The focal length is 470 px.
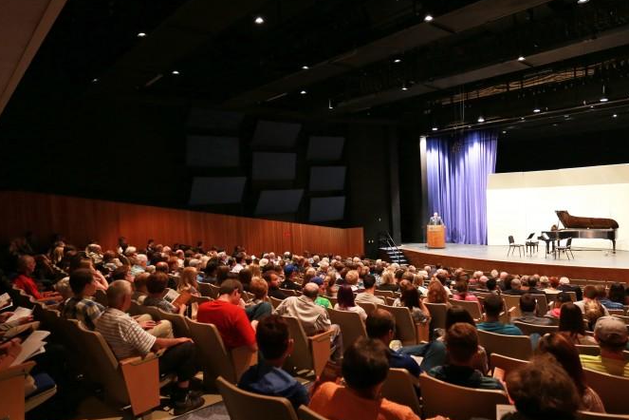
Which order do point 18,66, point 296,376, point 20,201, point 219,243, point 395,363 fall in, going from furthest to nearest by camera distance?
point 219,243 > point 20,201 > point 296,376 > point 18,66 > point 395,363

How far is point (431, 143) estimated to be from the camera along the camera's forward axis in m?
19.4

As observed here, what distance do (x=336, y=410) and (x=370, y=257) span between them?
15.6 m

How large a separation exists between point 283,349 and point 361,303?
107 inches

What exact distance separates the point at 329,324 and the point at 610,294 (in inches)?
167

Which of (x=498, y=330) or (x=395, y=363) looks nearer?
(x=395, y=363)

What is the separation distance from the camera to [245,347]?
13.1ft

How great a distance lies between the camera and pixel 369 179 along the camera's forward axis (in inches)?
706

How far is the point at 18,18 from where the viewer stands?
10.0ft

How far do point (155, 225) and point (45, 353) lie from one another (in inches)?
352

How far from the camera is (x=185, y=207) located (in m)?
14.0

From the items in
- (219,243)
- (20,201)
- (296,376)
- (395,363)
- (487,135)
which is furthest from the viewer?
(487,135)

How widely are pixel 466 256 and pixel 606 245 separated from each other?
4972mm

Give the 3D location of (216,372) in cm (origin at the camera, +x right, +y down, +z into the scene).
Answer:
(-86, 143, 410)

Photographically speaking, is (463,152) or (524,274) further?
(463,152)

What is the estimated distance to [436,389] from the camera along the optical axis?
7.98ft

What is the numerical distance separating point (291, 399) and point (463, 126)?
15.1 metres

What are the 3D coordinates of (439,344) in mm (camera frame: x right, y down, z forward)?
(864, 930, 3226)

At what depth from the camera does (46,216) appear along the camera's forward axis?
36.1 ft

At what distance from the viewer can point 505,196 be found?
17.9 metres

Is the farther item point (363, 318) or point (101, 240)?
point (101, 240)

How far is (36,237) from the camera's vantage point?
10.8 metres

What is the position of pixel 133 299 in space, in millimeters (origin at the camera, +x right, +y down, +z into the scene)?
(-2068, 1029, 5371)
